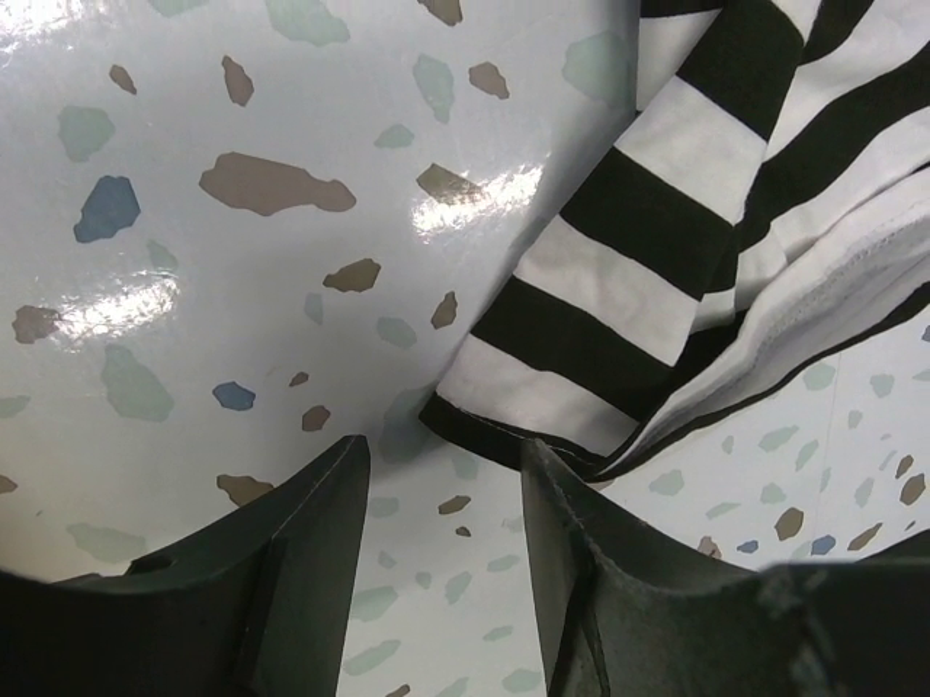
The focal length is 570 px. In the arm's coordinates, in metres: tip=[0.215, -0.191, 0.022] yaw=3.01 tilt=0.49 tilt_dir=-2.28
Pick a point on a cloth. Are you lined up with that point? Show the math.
Cloth: pixel (844, 83)
Spot straight below the gripper: (434, 427)
Offset right in the image ≈ 0.115 m
Offset up in the image ≈ 0.088 m
Image right, in the arm's axes = (cos(yaw), sin(yaw)) = (cos(3.01), sin(3.01)) = (-0.991, 0.131)
Image up, in the arm's axes = (-sin(yaw), cos(yaw)) = (-0.131, -0.991)
Move = offset right × image right + offset up × image up = 0.115 × (-0.991, 0.131) + 0.088 × (-0.131, -0.991) = (-0.125, -0.072) m
Target = tip + move = (0.215, -0.191) + (-0.125, -0.072) = (0.090, -0.263) m
Length of the move = √((-0.125)² + (-0.072)²) = 0.144 m
Lined up (within 0.02 m)? 0.144 ≥ 0.02, so no
